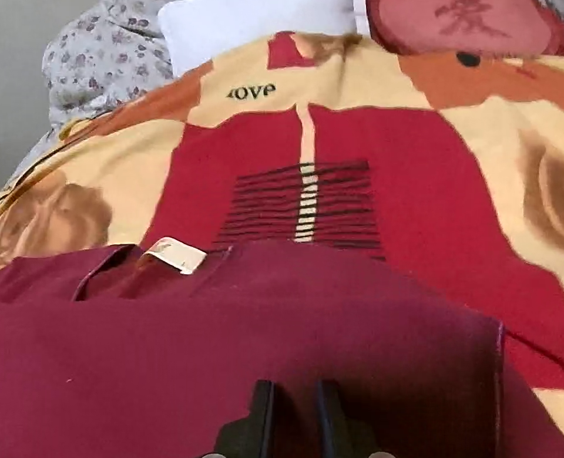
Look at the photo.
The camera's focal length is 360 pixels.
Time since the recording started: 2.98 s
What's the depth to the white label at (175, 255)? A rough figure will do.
203 millimetres.

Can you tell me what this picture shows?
A gripper is over a piece of maroon fabric with a white tag, lying on a red, cream and orange patterned blanket with pillows behind it.

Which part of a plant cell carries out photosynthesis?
The chloroplast

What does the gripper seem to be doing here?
Handling or folding a garment

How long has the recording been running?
The recording has been running for 2.98 s.

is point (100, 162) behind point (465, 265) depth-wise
Yes.

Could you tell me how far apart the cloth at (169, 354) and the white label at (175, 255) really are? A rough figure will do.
82 millimetres.

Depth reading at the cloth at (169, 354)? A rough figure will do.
131 millimetres.

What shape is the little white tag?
Rectangular

